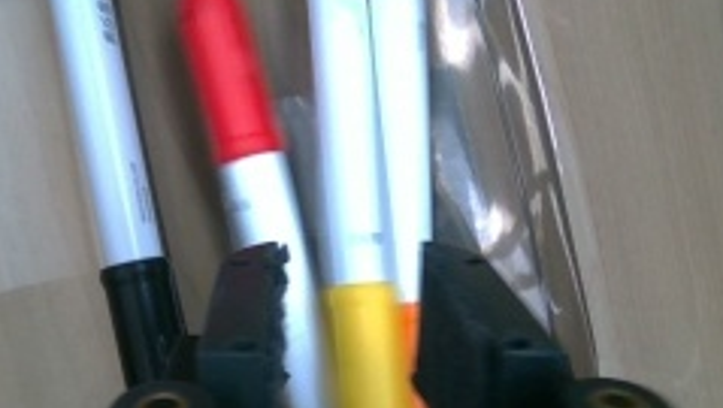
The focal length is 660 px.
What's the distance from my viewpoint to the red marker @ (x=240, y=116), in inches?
approx. 6.4 inches
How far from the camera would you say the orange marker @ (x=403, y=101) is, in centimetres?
approx. 17.0 centimetres
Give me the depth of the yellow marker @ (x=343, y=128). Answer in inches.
approx. 6.5 inches
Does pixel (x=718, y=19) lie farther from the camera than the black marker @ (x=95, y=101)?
yes
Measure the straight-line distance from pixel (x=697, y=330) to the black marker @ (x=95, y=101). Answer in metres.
approx. 0.178 metres
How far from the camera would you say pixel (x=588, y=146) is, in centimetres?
approx. 19.7 centimetres
